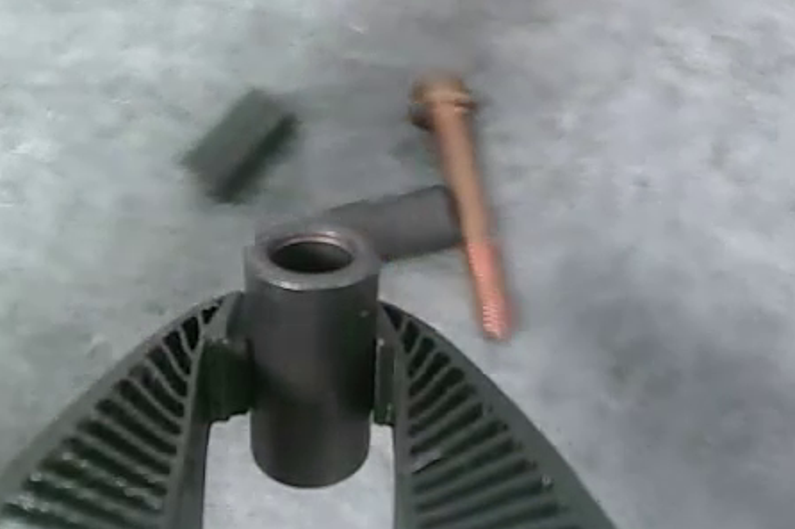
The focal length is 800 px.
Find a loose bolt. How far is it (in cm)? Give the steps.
Location: (462, 189)
Opposite edges: (437, 77), (510, 330)
Apparent size = sqrt((510 - 437)^2 + (330 - 77)^2) = 263 px
Actual size ≈ 7.4 cm
Distance = focal length * actual size / apparent size = 800 * 7.4 / 263 = 22.5 cm
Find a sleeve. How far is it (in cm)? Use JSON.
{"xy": [305, 376], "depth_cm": 11.6}
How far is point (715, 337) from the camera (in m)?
0.210
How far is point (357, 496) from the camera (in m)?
0.209
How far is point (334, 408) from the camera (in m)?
0.120
